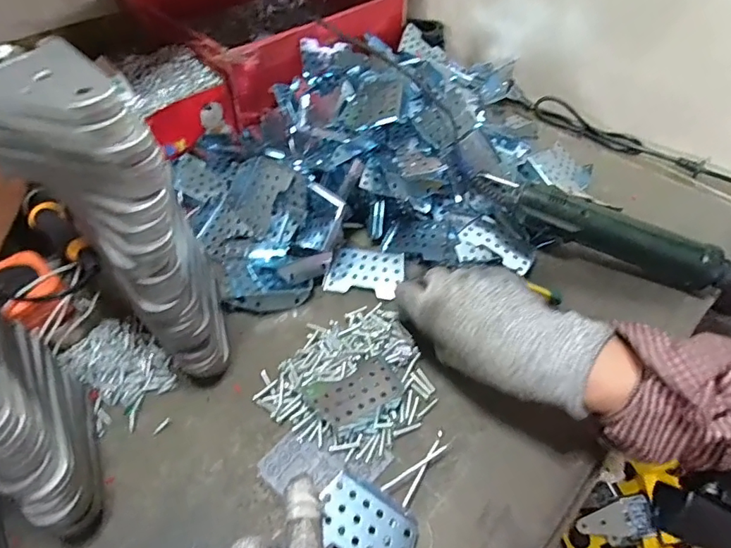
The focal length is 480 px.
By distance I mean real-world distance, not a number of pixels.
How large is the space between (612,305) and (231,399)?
0.344m

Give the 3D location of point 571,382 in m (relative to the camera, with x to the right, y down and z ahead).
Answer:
(0.123, 0.065, 0.289)

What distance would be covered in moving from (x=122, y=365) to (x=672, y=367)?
1.256 ft

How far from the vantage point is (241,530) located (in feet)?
1.031

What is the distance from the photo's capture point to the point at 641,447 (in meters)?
0.276

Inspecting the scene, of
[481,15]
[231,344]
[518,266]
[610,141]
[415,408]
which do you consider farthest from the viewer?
[481,15]

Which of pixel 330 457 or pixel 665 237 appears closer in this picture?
pixel 330 457

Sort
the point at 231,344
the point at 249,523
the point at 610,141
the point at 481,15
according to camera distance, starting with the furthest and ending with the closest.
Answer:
the point at 481,15, the point at 610,141, the point at 231,344, the point at 249,523

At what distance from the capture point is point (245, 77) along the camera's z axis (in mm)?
562

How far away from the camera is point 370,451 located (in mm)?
347

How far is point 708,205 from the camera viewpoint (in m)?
0.549

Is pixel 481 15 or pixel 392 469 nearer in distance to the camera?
pixel 392 469

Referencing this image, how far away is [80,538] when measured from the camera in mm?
308

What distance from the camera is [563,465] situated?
341 millimetres

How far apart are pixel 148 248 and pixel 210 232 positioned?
0.202m

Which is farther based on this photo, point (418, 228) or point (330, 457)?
point (418, 228)

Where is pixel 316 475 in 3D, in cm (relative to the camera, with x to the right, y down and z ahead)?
(-3.4, 14.0, 33.6)

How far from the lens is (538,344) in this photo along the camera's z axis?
0.999ft

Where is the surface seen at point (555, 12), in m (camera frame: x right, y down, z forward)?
(0.240, -0.332, 0.613)

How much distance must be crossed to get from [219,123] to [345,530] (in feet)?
1.470

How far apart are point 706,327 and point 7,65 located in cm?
155.4

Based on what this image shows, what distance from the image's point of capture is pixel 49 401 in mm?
296

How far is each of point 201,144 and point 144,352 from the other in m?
0.269
